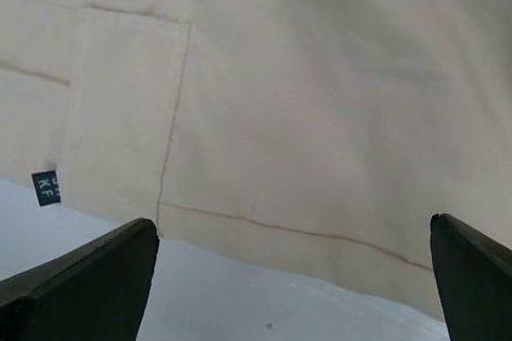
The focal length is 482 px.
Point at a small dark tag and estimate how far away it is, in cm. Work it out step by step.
Pixel: (46, 186)
Edge pixels: (43, 171), (50, 204)
Size in pixels = √((50 − 43)² + (204 − 171)²) = 34 px
Actual size ≈ 2.0 cm
Depth = focal length × actual size ÷ size in pixels = 482 × 2.0 ÷ 34 = 28.4 cm
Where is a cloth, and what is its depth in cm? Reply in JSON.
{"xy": [380, 52], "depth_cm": 22.5}
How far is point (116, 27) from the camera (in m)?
0.26
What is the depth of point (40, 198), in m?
0.29
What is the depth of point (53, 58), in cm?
26.9
